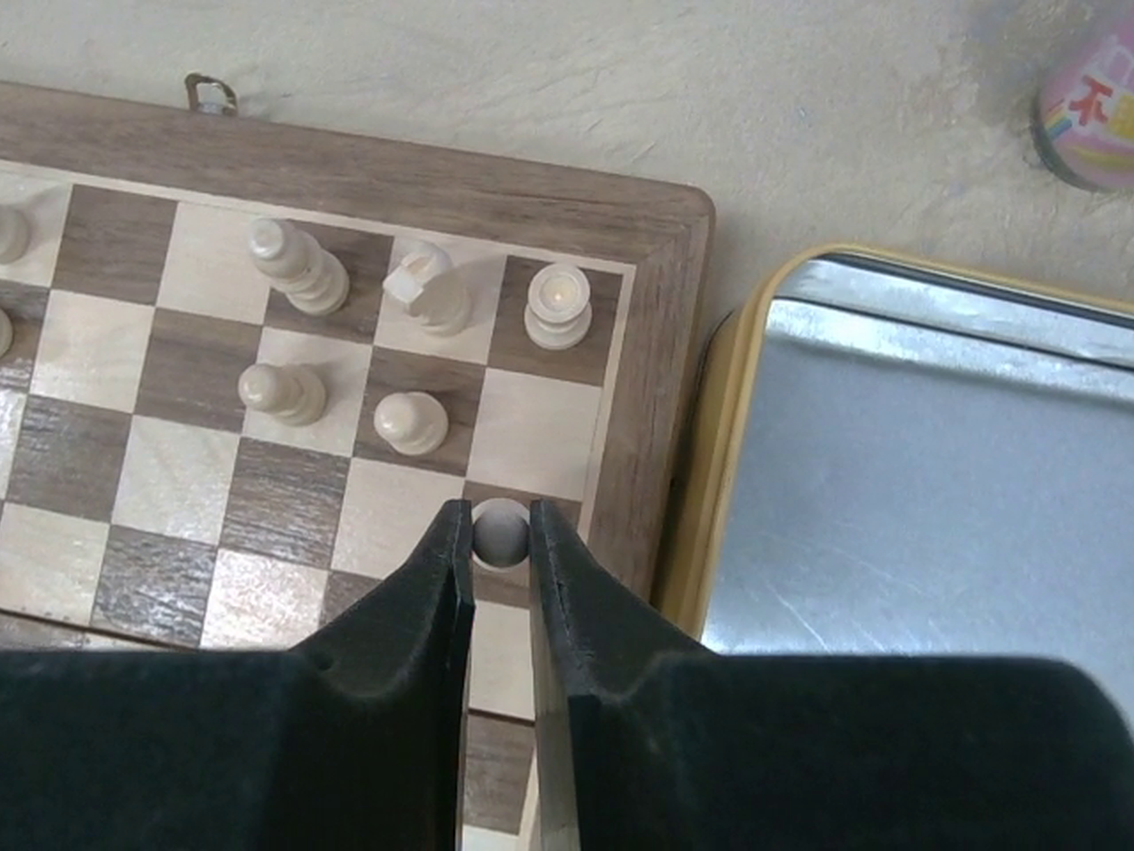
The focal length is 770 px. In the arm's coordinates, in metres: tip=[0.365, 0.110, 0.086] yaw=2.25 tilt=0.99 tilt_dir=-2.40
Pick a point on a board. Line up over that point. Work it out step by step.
Board: at (50, 497)
Spot straight below the gripper: (521, 514)
Error right in the picture ≈ -0.128 m
Error up in the picture ≈ 0.004 m
Picture right, in the arm's axes = (cos(yaw), sin(yaw)) = (cos(2.25), sin(2.25)) = (-0.628, 0.778)
Picture up, in the arm's axes = (-sin(yaw), cos(yaw)) = (-0.778, -0.628)
Move = error right · picture right + error up · picture up = -0.128 · (-0.628, 0.778) + 0.004 · (-0.778, -0.628) = (0.077, -0.102) m
Target = tip + move = (0.365, 0.110) + (0.077, -0.102) = (0.442, 0.008) m
Length of the move = √(0.077² + (-0.102)²) = 0.128 m
Lined up before the move (within 0.02 m)? 0.128 ≥ 0.02, so no
